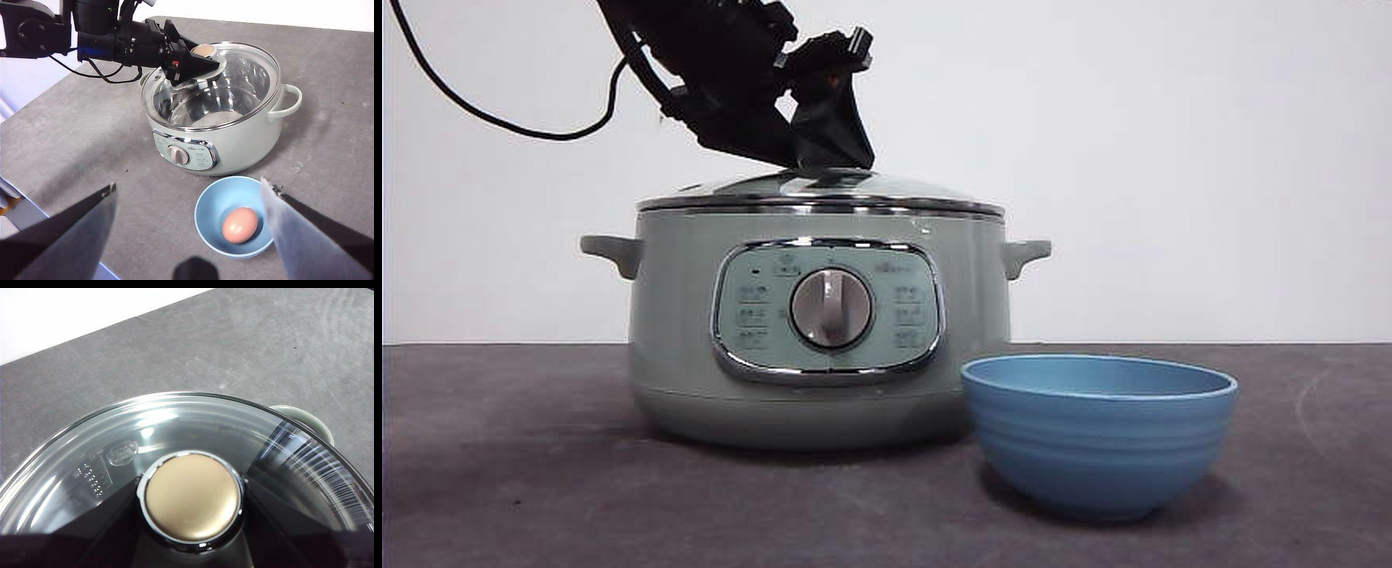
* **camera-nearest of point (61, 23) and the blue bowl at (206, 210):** point (61, 23)
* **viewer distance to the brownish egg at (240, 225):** 37.2 cm
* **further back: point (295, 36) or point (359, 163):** point (295, 36)
